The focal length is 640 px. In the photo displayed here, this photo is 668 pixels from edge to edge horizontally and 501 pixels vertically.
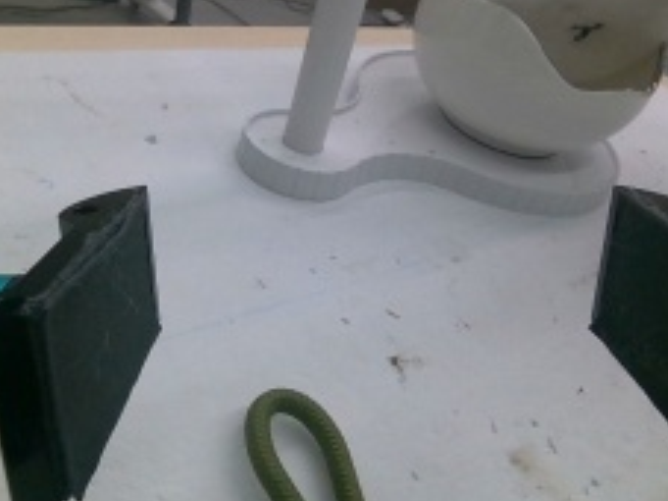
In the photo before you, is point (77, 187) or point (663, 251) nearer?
point (663, 251)

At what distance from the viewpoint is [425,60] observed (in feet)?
1.10

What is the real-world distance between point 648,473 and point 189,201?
0.642 ft

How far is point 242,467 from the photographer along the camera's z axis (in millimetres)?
178

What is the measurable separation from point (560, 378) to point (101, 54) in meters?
0.28

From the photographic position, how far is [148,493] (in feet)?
0.54

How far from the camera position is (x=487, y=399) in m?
0.22

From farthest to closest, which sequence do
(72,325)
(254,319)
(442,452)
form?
(254,319)
(442,452)
(72,325)

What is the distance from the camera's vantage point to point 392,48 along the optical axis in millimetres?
434

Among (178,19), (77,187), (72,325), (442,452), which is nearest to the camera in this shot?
(72,325)

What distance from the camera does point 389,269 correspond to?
0.871ft

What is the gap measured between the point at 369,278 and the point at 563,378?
0.08 m

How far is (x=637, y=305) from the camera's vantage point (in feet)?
0.32

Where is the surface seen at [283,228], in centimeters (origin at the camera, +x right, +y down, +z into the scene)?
(-2.1, -0.9, 26.6)

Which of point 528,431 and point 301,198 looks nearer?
point 528,431

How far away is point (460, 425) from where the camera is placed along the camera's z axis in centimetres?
21.1

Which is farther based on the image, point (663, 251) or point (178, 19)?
point (178, 19)

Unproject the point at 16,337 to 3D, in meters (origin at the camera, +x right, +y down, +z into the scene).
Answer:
(-0.034, 0.009, 0.067)

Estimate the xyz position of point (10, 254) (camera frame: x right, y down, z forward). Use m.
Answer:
(-0.109, 0.001, 0.212)

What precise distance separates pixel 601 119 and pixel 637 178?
0.452 ft

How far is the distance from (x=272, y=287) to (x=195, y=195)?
6.0cm

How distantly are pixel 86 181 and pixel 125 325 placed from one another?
0.18 meters

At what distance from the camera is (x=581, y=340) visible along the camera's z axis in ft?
0.87
